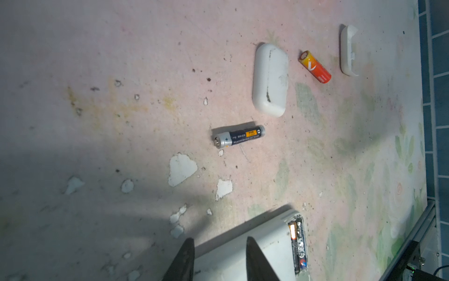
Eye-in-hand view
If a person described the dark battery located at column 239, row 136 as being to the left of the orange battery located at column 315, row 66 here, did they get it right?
Yes
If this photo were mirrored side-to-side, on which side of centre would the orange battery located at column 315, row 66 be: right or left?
Left
